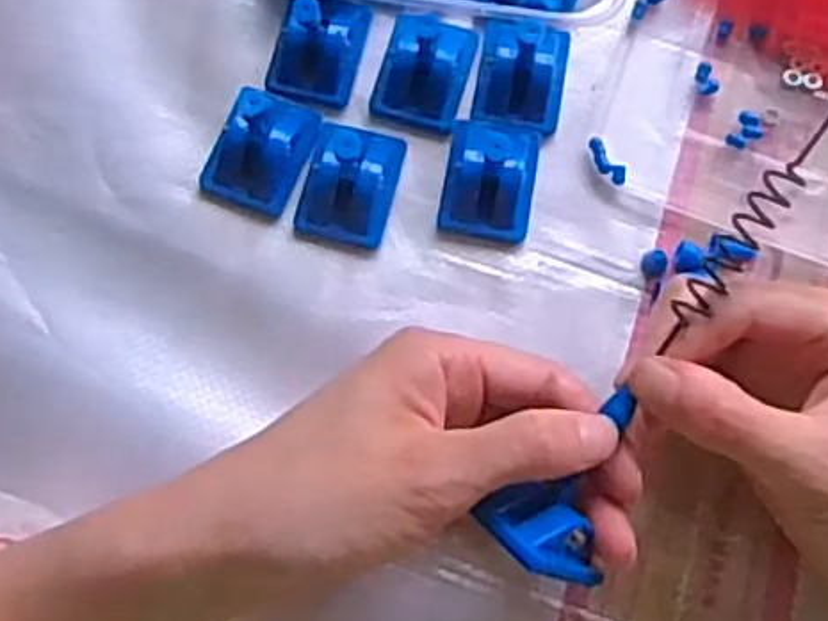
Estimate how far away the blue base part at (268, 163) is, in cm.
39.1
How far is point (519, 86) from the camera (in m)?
0.392
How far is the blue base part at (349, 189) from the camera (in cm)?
38.6
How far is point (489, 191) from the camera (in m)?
0.381
